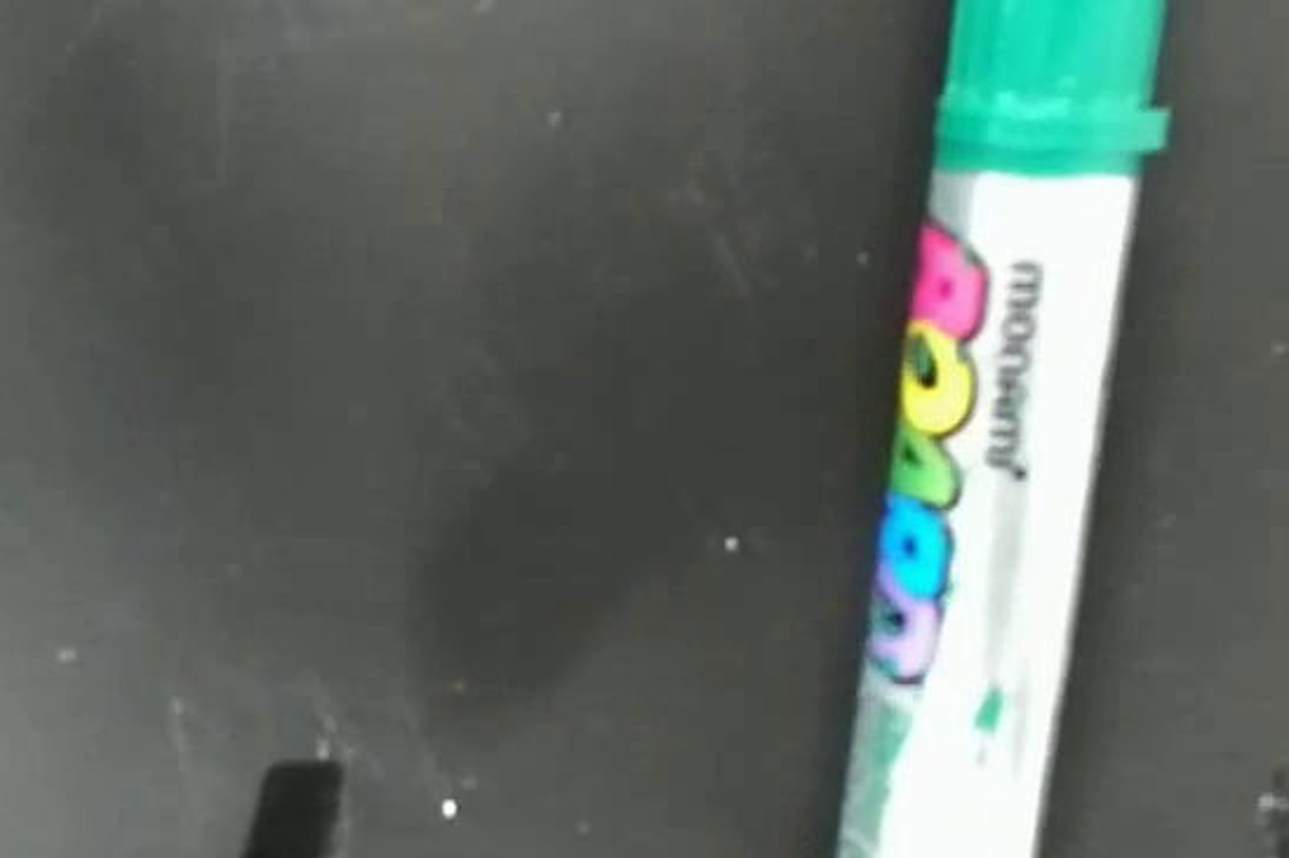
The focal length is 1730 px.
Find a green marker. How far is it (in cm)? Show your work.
Position in the image: (1010, 433)
Edge pixels: (898, 389), (1103, 418)
Size in pixels = sqrt((1103 - 898)**2 + (418 - 389)**2) = 207 px
Physical size ~ 1.8 cm
Depth = focal length * physical size / size in pixels = 1730 * 1.8 / 207 = 15.0 cm
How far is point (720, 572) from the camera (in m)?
0.174
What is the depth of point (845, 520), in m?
0.173
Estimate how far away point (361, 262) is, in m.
0.161
